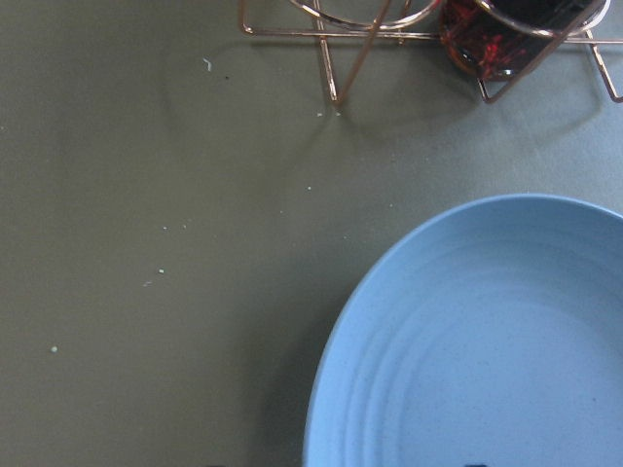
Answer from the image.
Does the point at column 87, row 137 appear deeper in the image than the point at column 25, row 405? Yes.
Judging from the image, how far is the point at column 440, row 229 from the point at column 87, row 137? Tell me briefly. Around 6.4 inches.
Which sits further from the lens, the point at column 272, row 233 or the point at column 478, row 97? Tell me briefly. It would be the point at column 478, row 97.
